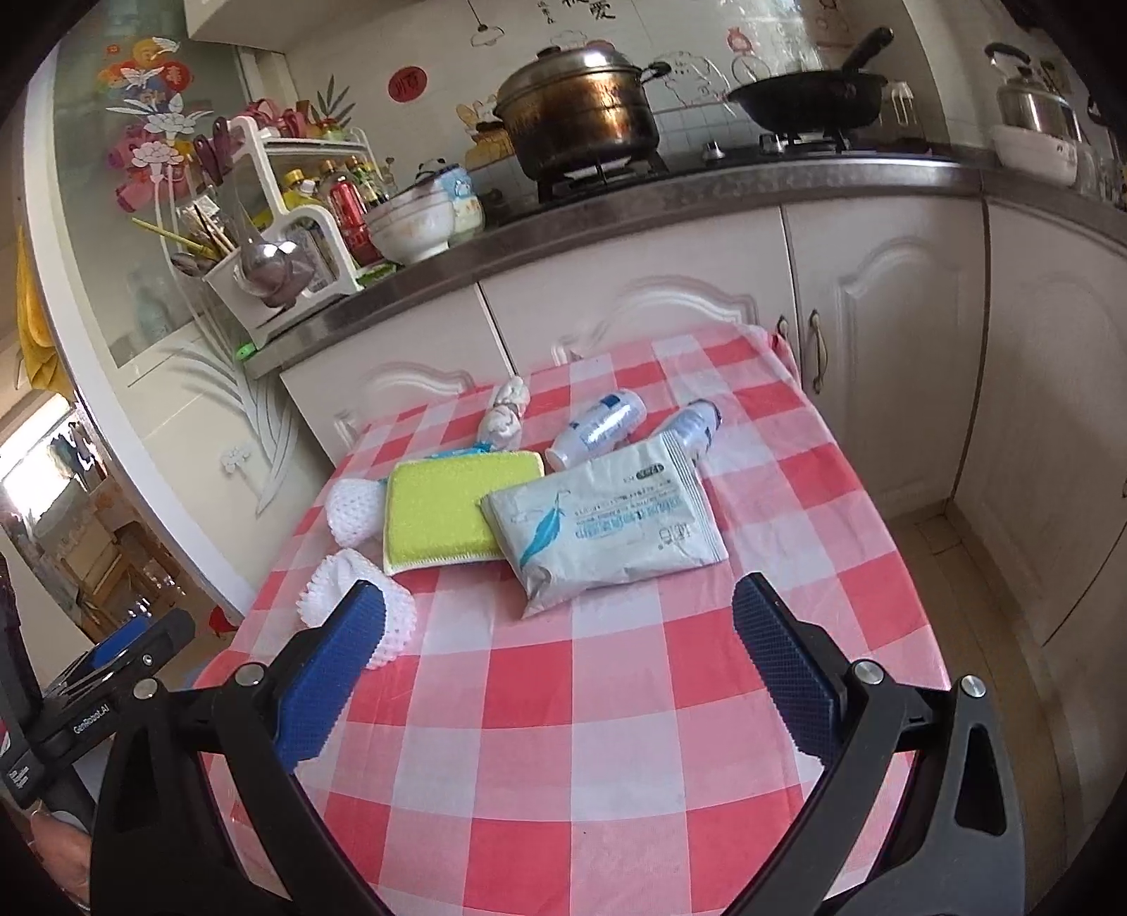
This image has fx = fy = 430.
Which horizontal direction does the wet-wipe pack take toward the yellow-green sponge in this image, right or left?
Left.
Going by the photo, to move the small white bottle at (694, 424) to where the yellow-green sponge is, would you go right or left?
Left.
